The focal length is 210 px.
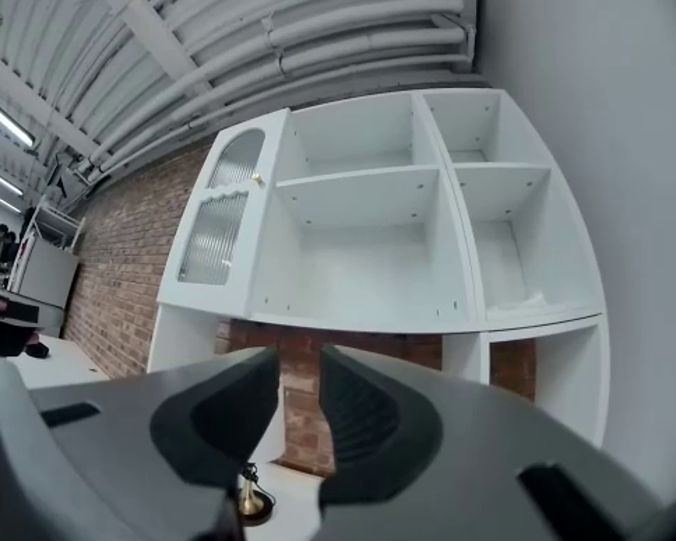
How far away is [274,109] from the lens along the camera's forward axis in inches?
44.19

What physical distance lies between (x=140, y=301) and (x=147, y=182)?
45.27 inches

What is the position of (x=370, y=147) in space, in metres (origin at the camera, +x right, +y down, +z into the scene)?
(0.133, -0.445, 0.703)

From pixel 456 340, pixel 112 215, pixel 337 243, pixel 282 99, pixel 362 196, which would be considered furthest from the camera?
pixel 112 215

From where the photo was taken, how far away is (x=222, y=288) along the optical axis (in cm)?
40.4

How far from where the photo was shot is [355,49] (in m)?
0.735

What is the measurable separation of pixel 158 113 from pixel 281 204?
5.935 feet

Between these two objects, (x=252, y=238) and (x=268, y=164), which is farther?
(x=268, y=164)

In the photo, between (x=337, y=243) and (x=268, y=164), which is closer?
(x=268, y=164)

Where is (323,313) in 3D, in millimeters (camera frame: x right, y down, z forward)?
(-41, 127, 621)

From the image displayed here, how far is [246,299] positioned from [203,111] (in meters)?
1.579

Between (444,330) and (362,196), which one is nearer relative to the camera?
(444,330)

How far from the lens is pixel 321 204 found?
1.825 feet

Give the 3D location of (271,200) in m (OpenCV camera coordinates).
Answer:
(-0.157, -0.167, 0.469)

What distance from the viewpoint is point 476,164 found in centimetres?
39.7

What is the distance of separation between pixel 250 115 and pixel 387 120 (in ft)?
3.663

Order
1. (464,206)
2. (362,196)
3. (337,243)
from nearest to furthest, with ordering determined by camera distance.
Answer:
(464,206)
(362,196)
(337,243)

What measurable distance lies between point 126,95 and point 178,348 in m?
2.350

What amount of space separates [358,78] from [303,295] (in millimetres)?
1301

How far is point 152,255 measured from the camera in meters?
0.958

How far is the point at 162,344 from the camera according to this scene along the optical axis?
44.2cm

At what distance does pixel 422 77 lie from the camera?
94.2 centimetres

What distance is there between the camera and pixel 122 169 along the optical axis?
150.7 cm
